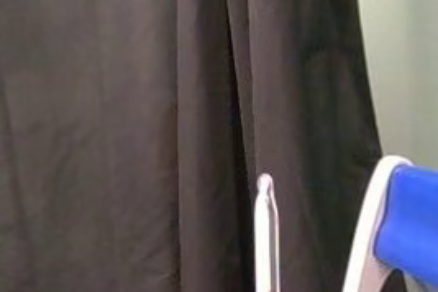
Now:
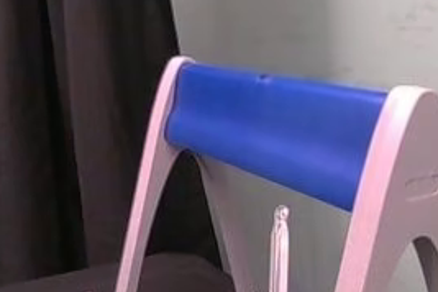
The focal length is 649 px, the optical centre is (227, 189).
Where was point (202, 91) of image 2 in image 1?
[423, 202]
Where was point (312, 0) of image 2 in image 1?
out of view
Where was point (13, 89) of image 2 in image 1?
[204, 175]
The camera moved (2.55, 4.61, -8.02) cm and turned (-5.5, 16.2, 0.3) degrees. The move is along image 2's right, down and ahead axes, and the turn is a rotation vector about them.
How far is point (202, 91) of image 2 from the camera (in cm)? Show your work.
Match in image 1: (423, 202)
Lens distortion: small
With the camera's turn undone = (423, 202) rotated by (5.5, -16.2, -0.3) degrees = (234, 139)
Shift in y = 139 - 91 = 48 px
Pixels from centre = 139 - 189 = -50 px
Depth = (focal length * move down - pixels from centre * move ahead) / shift = (649 * 4.61 - (-50) * (-8.02)) / 48 = (2991.89 - 401) / 48 = 2590.89 / 48 = 54.0 cm
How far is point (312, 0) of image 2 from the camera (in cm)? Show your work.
Match in image 1: out of view, so can't triangulate
Depth ~ 99.6 cm
